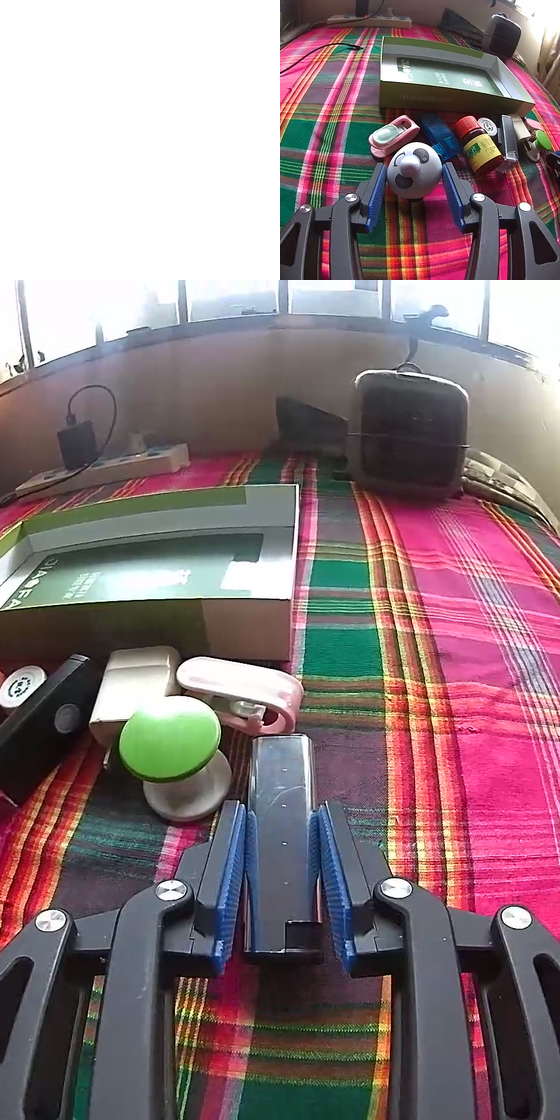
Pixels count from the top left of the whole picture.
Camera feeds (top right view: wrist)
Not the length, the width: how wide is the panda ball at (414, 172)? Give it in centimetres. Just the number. 4.4
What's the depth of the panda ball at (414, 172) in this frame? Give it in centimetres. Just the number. 10.5
